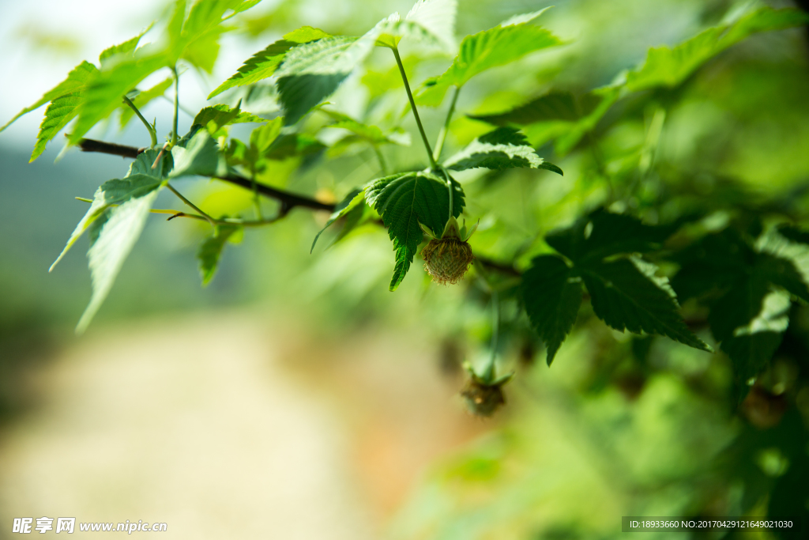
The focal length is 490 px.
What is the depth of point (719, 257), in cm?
15.8
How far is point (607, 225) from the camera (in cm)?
14.9
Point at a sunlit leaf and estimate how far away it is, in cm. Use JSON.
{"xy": [491, 54], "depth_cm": 13.1}
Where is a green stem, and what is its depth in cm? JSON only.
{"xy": [414, 108], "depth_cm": 12.2}
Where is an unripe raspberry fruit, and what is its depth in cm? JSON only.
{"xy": [448, 254], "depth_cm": 12.3}
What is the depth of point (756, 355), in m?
0.131
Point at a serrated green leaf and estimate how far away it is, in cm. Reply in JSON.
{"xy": [116, 239], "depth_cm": 9.9}
